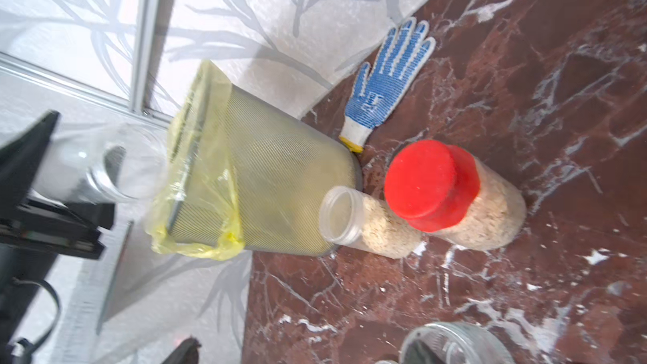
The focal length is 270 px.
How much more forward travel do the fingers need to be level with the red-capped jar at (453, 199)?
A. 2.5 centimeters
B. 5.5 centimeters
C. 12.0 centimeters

C.

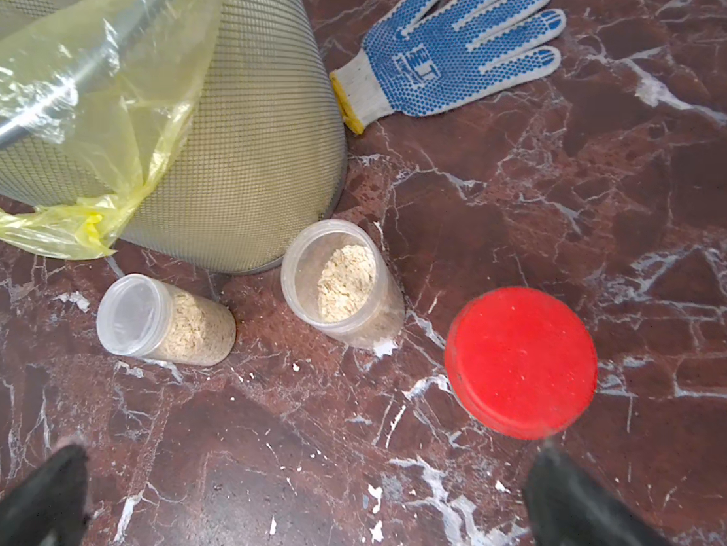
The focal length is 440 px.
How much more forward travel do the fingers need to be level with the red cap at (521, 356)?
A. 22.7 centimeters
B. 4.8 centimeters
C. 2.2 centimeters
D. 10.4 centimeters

D.

